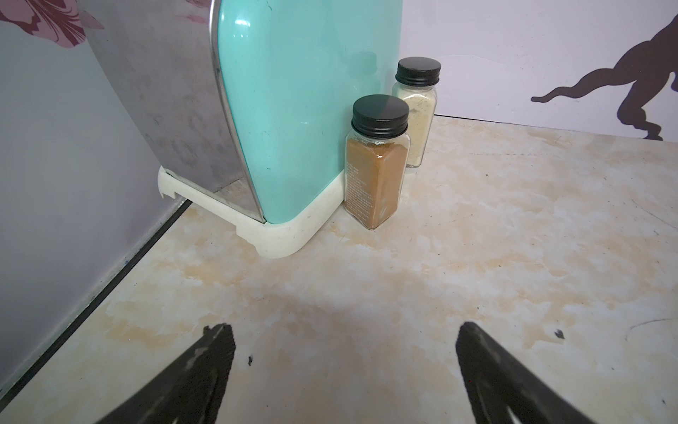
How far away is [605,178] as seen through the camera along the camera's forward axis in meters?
0.285

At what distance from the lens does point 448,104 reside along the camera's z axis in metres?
0.384

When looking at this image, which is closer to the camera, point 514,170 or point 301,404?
point 301,404

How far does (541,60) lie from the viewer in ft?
1.053

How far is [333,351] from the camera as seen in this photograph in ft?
0.529

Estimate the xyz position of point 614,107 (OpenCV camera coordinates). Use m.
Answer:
(0.378, -0.124, 0.326)

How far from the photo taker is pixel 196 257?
0.208 m

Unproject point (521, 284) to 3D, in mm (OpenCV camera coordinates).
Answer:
(149, 63, 195)

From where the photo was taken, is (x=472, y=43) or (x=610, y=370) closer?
(x=610, y=370)

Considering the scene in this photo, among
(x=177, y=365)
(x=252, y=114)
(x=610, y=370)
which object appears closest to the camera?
(x=177, y=365)

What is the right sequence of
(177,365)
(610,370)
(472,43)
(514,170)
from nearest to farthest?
(177,365)
(610,370)
(514,170)
(472,43)

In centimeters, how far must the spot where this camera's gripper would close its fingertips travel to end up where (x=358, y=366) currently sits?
7.9

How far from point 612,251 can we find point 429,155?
19.3 centimetres

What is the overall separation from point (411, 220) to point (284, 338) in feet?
0.494

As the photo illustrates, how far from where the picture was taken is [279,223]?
183mm

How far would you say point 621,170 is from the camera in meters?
0.297

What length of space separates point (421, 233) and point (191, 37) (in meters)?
0.213

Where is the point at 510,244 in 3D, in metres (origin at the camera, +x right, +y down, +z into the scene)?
(0.158, 0.036, 0.221)

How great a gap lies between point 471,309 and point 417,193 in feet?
0.395

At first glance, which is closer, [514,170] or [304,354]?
[304,354]

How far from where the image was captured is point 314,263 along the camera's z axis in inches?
8.07

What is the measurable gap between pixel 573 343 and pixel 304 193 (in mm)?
219

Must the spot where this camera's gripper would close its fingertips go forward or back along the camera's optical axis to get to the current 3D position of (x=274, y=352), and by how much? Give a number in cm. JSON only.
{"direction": "forward", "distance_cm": 6.5}

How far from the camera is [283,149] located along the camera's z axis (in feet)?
0.495

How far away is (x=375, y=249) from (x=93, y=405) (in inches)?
8.17

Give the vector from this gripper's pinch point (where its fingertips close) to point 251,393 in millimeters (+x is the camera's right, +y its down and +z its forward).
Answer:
(-55, 59, 50)

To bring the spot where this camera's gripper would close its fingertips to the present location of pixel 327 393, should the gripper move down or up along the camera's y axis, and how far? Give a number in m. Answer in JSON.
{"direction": "down", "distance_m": 0.059}
